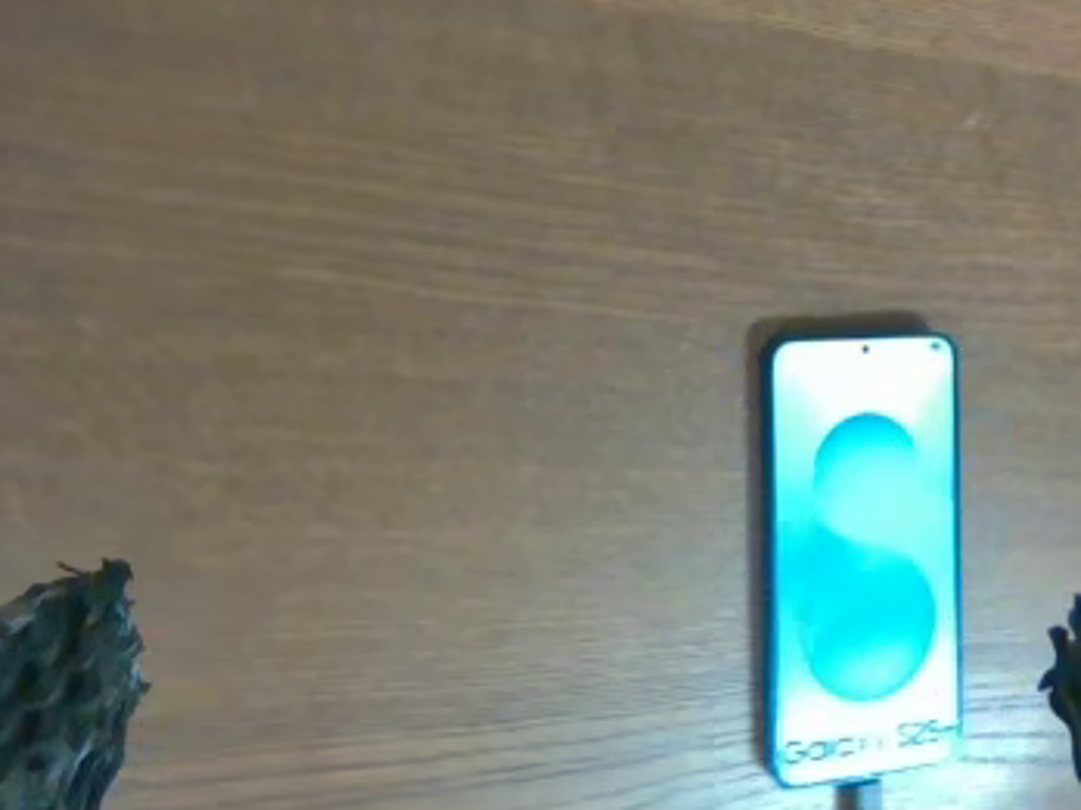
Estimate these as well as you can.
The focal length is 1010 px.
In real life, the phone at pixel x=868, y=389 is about fifteen centimetres long.
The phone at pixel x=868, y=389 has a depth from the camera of thirty-six centimetres.
